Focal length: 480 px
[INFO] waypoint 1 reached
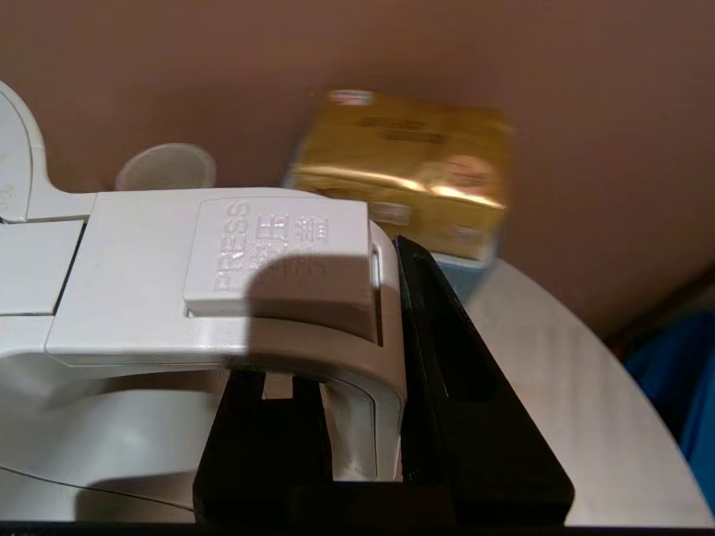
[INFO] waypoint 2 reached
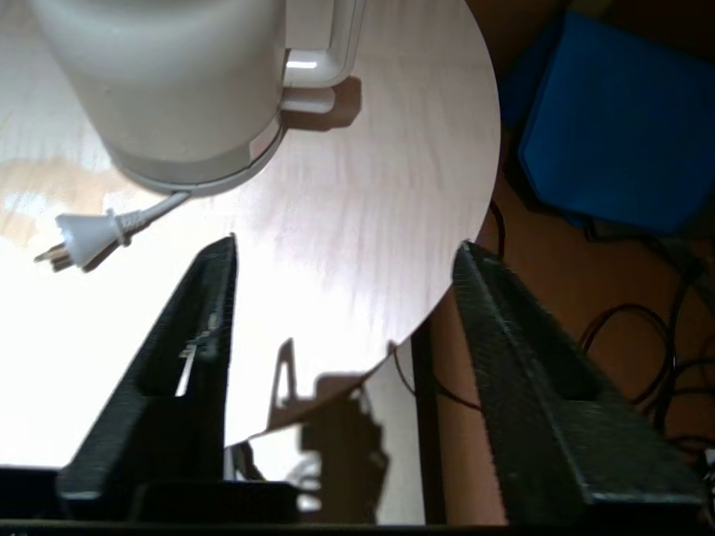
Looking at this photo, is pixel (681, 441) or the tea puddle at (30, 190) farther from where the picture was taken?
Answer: Comparing pixel (681, 441) with the tea puddle at (30, 190), the object at greater depth is pixel (681, 441).
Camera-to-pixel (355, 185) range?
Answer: The range from the camera to pixel (355, 185) is 35.9 cm.
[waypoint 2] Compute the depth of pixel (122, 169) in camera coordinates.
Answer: The distance between the lens and pixel (122, 169) is 34.4 cm.
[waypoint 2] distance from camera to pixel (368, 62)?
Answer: Pixel (368, 62) lies at roughly 40.2 cm from the camera.
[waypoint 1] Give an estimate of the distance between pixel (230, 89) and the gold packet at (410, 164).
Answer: The Euclidean distance from pixel (230, 89) to the gold packet at (410, 164) measures 17.4 cm.
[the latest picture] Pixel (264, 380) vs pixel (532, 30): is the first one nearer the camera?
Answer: yes
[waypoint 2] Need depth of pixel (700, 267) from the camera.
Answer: Measured from the camera, pixel (700, 267) is 71.7 cm away.
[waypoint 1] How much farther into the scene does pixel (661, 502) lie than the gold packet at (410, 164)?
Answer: Measured from the camera, pixel (661, 502) sits behind the gold packet at (410, 164) by 4.6 cm.
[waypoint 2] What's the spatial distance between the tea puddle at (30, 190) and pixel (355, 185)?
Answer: A string stretched from the tea puddle at (30, 190) to pixel (355, 185) would measure 24.1 cm.
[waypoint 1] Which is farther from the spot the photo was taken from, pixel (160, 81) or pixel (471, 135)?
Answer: Of pixel (160, 81) and pixel (471, 135), the one sitting further away is pixel (160, 81).
